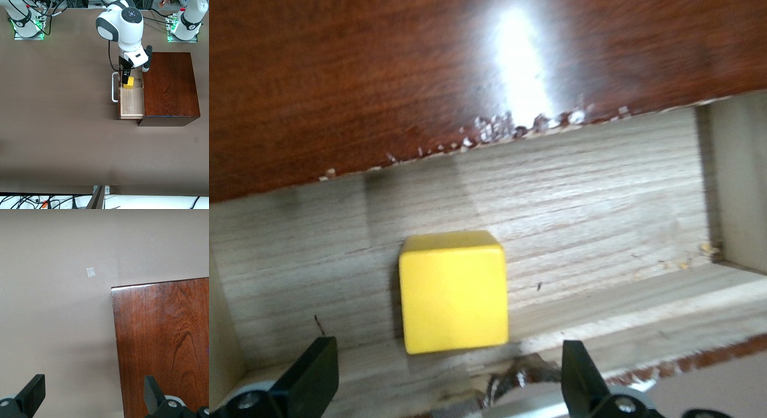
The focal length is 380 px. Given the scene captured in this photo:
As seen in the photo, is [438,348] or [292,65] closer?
[292,65]

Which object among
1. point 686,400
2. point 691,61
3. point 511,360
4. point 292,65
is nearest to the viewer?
point 292,65

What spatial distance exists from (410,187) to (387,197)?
0.01 m

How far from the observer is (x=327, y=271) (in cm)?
21.8

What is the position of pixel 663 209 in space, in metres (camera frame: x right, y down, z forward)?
(0.112, 0.000, 0.246)

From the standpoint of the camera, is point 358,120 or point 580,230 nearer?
point 358,120

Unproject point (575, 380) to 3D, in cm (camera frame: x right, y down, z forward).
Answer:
(2.9, 5.7, 12.7)

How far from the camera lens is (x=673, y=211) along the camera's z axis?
247mm

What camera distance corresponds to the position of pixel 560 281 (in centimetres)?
24.0

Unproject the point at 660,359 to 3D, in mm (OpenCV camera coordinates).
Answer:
(81, 71, 180)

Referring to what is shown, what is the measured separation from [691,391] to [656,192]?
0.15 meters

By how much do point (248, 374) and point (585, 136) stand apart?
24.0 cm

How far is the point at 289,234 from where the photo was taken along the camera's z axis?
0.21 m

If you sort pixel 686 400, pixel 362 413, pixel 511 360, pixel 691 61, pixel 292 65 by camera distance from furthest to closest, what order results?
pixel 686 400
pixel 511 360
pixel 362 413
pixel 691 61
pixel 292 65

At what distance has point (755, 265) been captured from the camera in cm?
23.2

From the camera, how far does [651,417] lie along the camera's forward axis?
103 mm

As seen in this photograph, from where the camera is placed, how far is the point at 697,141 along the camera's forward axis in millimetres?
245

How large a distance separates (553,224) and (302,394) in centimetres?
16.1

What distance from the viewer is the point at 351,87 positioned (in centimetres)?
13.1

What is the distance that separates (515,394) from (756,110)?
20.4 cm

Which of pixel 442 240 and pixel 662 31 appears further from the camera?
pixel 442 240

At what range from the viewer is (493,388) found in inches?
7.09

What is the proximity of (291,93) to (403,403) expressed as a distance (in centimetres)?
14.0
